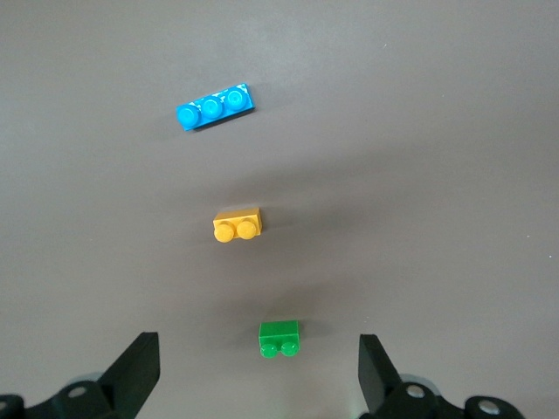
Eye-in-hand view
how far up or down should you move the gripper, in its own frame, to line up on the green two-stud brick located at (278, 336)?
In the tool frame, the vertical correction needed to align with the green two-stud brick located at (278, 336) is 163 mm down.

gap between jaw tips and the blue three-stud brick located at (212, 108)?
It's 324 mm.

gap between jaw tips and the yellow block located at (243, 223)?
It's 306 mm.

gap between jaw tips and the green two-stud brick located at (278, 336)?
It's 390 mm.

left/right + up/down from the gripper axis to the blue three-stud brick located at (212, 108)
It's 76 mm to the left and 168 mm up.

